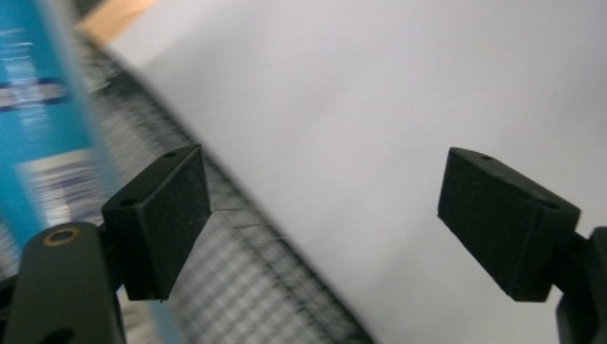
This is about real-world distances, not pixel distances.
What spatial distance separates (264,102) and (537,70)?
0.749 feet

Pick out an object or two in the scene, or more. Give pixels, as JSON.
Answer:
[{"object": "blue cylinder", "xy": [39, 121]}]

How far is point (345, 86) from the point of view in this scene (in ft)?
0.870

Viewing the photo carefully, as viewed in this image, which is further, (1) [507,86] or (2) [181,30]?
(2) [181,30]

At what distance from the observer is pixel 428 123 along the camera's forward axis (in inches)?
10.00

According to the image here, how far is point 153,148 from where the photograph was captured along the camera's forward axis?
267 mm

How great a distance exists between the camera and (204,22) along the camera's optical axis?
0.288 m

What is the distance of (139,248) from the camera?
71 mm

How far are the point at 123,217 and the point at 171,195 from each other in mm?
14

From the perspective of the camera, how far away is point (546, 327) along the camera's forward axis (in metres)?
0.221

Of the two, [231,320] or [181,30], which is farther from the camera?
[181,30]

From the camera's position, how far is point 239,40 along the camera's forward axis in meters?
0.281

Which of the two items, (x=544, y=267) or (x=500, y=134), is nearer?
(x=544, y=267)

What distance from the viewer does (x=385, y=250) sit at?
0.241 meters

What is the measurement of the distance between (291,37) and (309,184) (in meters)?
0.133

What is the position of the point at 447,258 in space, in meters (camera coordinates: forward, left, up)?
(0.235, -0.109, -0.065)

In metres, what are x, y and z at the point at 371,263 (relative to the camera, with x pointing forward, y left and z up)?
(0.240, -0.052, -0.070)

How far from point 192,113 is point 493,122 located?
0.825 ft
